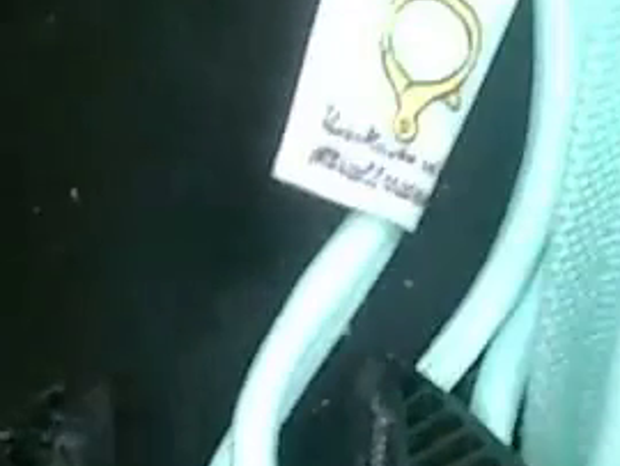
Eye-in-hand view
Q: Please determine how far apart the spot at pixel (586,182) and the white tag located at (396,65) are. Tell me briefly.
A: roughly 2.3 cm
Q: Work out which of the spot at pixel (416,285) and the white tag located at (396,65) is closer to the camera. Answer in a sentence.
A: I'd say the white tag located at (396,65).
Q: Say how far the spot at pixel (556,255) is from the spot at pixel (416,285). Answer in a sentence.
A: That's roughly 1.9 cm.
